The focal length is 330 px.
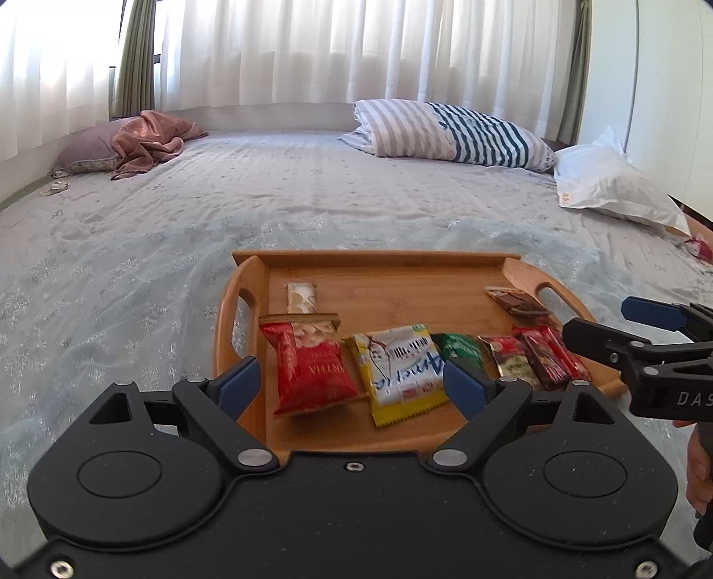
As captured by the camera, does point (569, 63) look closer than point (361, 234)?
No

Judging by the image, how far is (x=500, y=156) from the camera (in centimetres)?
117.1

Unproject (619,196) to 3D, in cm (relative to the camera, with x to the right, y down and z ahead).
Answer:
(80.1, -25.8, 75.0)

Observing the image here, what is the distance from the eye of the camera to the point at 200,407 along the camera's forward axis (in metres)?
0.079

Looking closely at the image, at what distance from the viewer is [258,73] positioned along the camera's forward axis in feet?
4.155

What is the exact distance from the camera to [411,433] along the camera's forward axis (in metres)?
0.202

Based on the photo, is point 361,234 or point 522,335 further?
point 361,234

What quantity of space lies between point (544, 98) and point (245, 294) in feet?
6.190

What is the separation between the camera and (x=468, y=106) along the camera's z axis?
143.2cm

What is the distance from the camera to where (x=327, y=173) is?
787 mm

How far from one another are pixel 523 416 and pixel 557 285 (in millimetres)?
320

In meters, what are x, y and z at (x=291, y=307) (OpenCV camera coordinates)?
(-0.055, 0.023, 0.284)

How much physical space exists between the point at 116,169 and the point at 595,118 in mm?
2031

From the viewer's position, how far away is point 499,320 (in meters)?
0.319

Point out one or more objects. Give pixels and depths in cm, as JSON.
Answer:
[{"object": "yellow-and-white packet", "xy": [401, 370], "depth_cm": 23.3}, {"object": "bedspread", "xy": [134, 249], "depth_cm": 36.9}, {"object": "pale bar", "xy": [301, 297], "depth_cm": 29.8}, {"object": "wooden tray", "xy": [249, 285], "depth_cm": 29.6}, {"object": "red packet", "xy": [307, 360], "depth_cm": 20.9}]

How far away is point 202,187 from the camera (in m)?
0.633

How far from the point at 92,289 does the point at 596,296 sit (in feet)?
2.067

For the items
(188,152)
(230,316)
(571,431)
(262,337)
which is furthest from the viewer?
(188,152)
